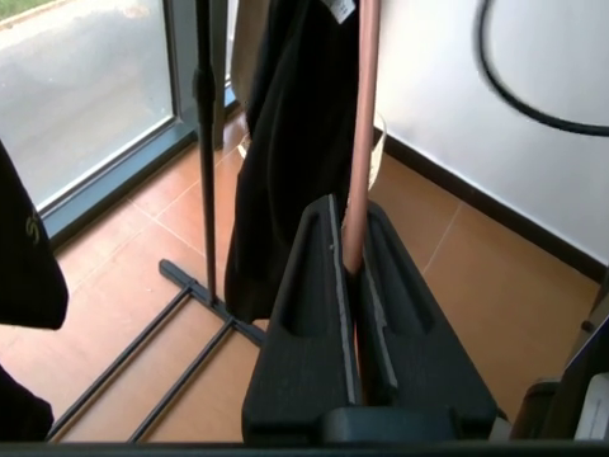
Q1. Need depth of the surface at x=52, y=36 from the camera. Answer in a sentence.
A1. Seen from the camera, the surface at x=52, y=36 lies at a depth of 1.00 m.

Q2. What distance is the surface at x=48, y=205 from the camera at? Answer in a sentence.
A2. The z-distance from the camera to the surface at x=48, y=205 is 1.26 m.

Q3. depth of the surface at x=154, y=337
Answer in a sentence.
A3. As far as I can tell, the surface at x=154, y=337 is 1.12 m from the camera.

Q4. The surface at x=485, y=328 closer than 0.6 m to the lens?
A4. Nope

Q5. Would you say the surface at x=506, y=222 sits under 1 m away from the camera?
A5. Nope

Q6. Let me know the depth of the surface at x=123, y=284. Answer in a sentence.
A6. Relative to the camera, the surface at x=123, y=284 sits at a depth of 1.19 m.

